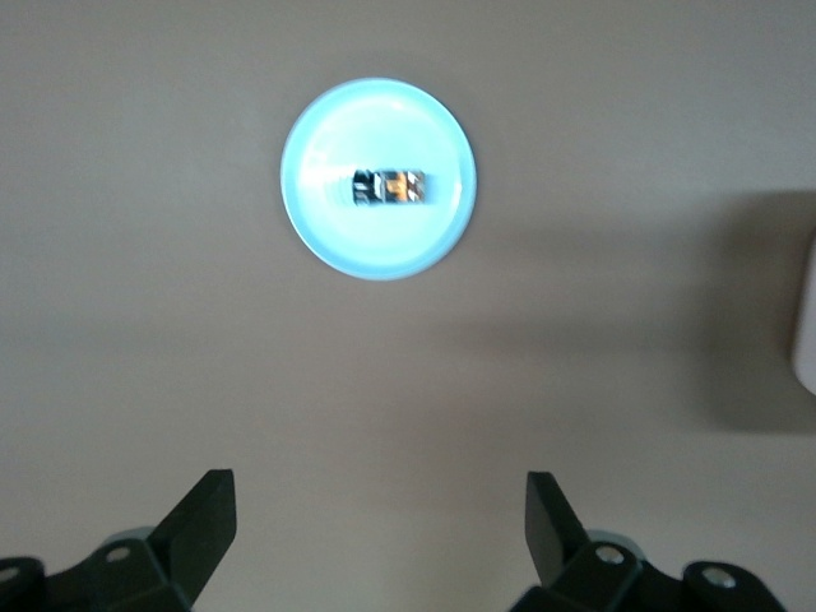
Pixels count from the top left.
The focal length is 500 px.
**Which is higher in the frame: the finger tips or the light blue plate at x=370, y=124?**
the light blue plate at x=370, y=124

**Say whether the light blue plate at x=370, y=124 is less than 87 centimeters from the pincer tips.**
yes

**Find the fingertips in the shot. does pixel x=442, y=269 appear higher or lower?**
higher

